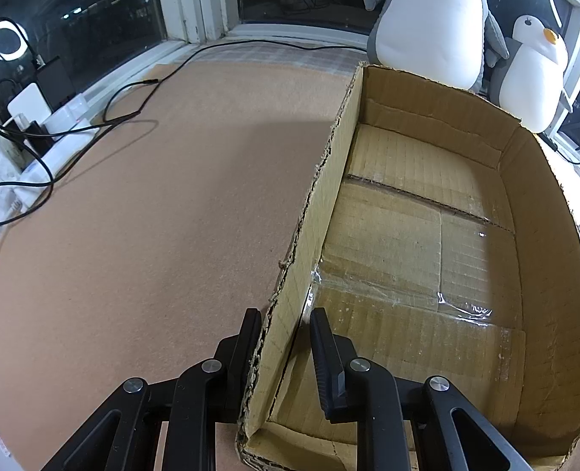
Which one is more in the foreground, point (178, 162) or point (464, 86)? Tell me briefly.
point (178, 162)
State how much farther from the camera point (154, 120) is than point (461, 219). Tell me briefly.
by 8 centimeters
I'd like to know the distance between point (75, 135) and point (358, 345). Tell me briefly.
approx 34 centimeters
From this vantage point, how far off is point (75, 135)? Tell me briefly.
Approximately 21 centimeters.
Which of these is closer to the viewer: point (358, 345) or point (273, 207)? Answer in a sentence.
Point (358, 345) is the nearer one.
